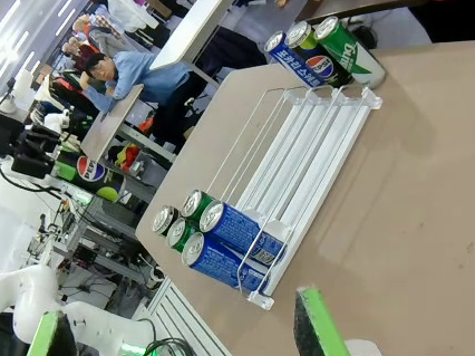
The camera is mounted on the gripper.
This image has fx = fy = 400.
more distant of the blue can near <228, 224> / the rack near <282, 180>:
rack
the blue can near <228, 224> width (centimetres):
5
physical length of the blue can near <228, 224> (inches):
5
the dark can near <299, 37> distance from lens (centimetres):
65
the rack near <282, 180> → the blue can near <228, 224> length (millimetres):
201
